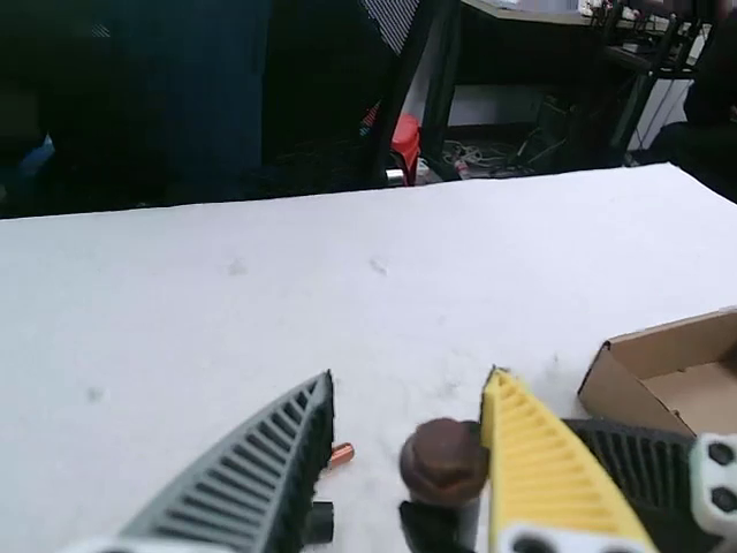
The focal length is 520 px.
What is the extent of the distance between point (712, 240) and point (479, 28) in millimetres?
1946

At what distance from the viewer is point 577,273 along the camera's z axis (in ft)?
1.659

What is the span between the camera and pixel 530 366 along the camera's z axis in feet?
1.316

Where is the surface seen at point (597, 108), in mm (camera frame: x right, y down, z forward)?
(918, -694, 2115)

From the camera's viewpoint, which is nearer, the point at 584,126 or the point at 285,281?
the point at 285,281

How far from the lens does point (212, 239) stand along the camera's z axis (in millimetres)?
493

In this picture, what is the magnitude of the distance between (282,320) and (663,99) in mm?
2189

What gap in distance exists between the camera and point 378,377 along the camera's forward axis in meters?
0.374

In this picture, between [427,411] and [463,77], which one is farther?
[463,77]

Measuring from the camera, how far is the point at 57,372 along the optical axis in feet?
1.142

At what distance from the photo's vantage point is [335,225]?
530 mm

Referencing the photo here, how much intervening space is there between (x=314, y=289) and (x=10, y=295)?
238mm

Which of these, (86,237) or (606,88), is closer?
(86,237)

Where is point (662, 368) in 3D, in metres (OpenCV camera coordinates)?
(0.227, 0.068, 0.405)

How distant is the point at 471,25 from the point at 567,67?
19.32 inches

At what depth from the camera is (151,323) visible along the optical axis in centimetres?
39.5

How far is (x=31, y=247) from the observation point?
46.6cm

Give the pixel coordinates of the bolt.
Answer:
(443, 460)
